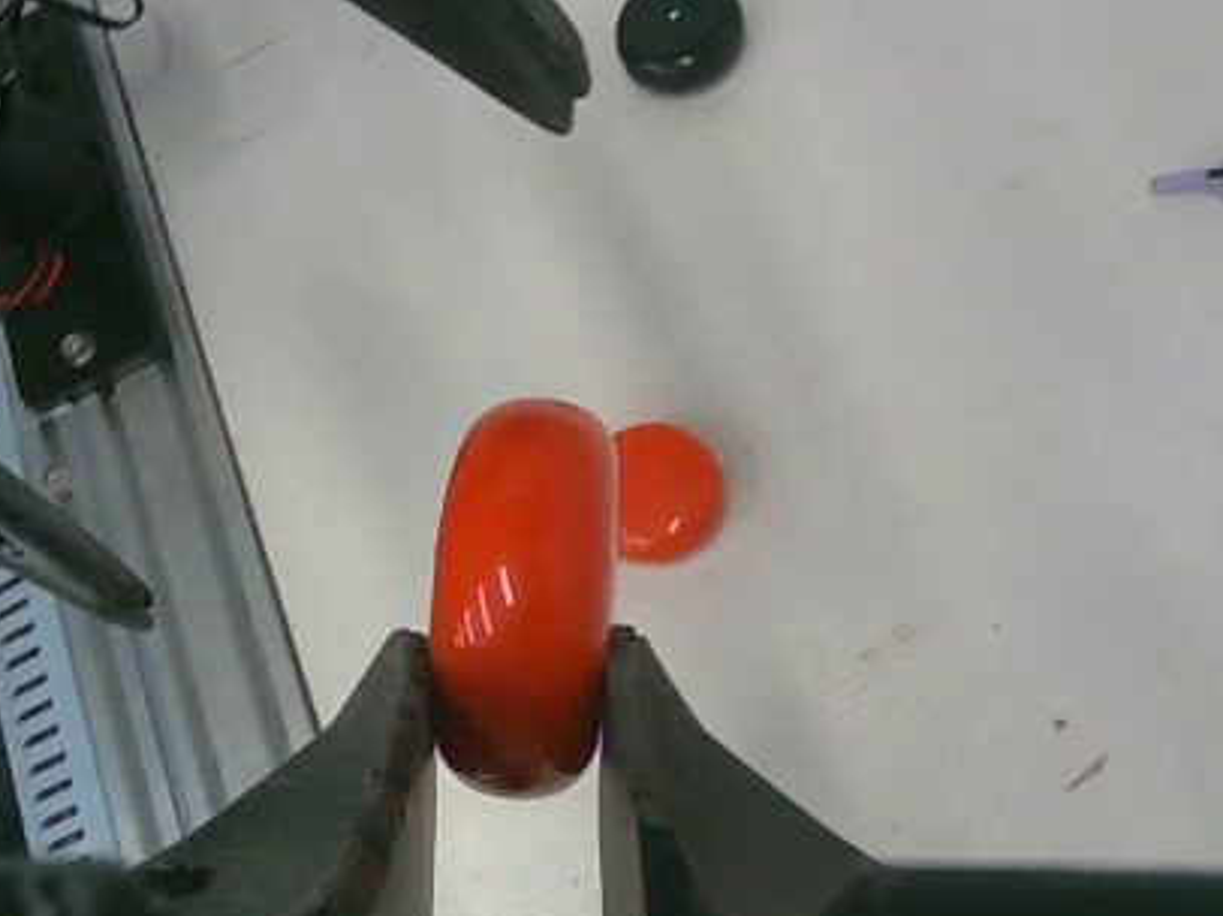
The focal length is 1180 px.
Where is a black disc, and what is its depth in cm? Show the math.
Location: (682, 22)
Endpoints: (619, 31), (742, 31)
Apparent size = 742 - 619 = 123 px
Real size ≈ 4.6 cm
Distance = focal length * real size / apparent size = 1180 * 4.6 / 123 = 44.1 cm
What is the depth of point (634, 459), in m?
0.400
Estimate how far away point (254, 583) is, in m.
0.455
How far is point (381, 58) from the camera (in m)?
0.495
